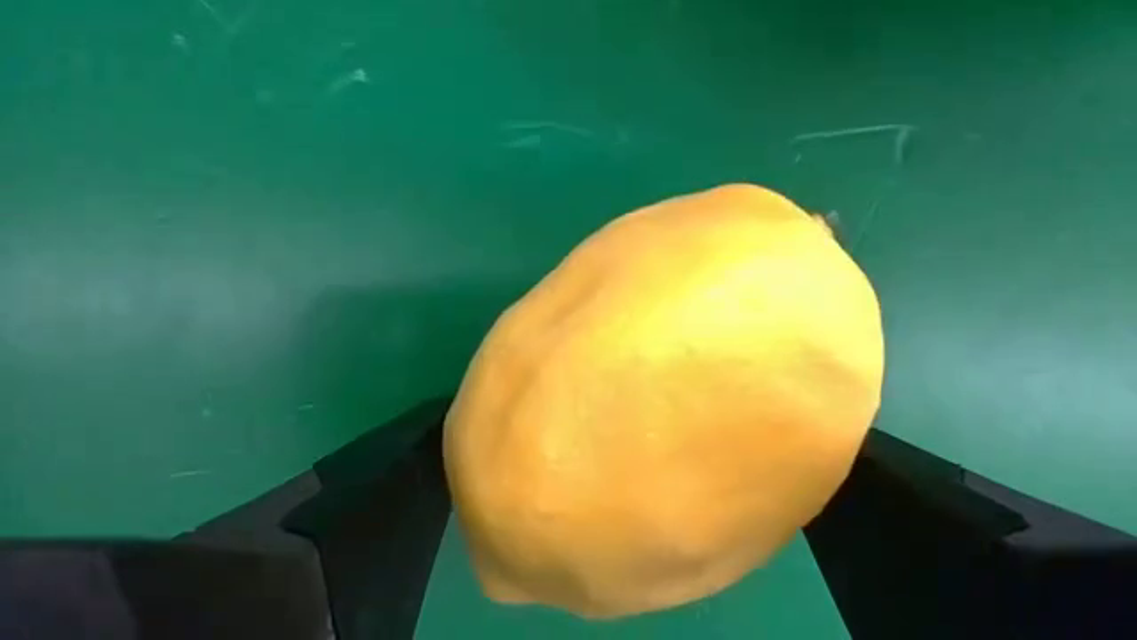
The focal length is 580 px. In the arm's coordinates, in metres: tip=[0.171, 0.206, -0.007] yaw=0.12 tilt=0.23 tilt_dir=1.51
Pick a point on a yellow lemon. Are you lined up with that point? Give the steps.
Yellow lemon: at (665, 400)
Spot straight below the gripper: (625, 425)
Offset right in the picture ≈ 0.000 m
Offset up in the picture ≈ 0.015 m
Picture right, in the arm's axes = (cos(yaw), sin(yaw)) = (cos(0.12), sin(0.12)) = (0.993, 0.120)
Picture up, in the arm's axes = (-sin(yaw), cos(yaw)) = (-0.120, 0.993)
Move = offset right × picture right + offset up × picture up = 0.000 × (0.993, 0.120) + 0.015 × (-0.120, 0.993) = (-0.002, 0.015) m
Target = tip + move = (0.171, 0.206) + (-0.002, 0.015) = (0.169, 0.221) m
Length of the move = √((-0.002)² + 0.015²) = 0.015 m
Lined up (within 0.02 m)? 0.015 < 0.02, so yes
